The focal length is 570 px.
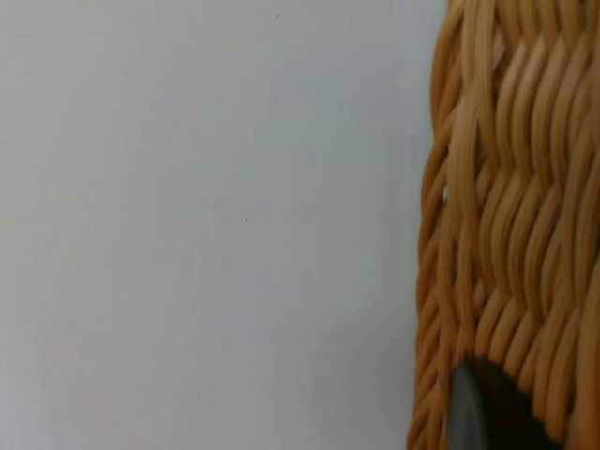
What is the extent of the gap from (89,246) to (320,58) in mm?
107

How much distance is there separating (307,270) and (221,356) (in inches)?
1.92

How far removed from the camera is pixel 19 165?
179mm

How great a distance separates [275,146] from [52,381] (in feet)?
0.375

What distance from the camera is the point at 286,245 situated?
229 mm

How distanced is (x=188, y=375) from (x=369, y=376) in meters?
0.087

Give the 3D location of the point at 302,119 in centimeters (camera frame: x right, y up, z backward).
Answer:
(0.0, 4.4, -21.9)

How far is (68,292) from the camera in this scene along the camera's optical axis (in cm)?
19.5

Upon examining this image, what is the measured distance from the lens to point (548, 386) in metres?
0.090

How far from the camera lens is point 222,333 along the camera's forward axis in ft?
0.740

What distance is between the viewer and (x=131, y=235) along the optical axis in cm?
20.0

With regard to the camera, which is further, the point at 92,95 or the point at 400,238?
the point at 400,238

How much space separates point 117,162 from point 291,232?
7.1 centimetres

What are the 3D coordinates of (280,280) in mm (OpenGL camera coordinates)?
(-9, -18, -232)

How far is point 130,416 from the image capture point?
217 millimetres

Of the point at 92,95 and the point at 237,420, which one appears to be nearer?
the point at 92,95

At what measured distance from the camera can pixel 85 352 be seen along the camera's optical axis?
0.203 m

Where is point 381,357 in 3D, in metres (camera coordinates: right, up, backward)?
(0.036, -0.057, -0.266)

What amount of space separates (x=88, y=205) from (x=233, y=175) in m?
0.051

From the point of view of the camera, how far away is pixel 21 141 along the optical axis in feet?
0.584
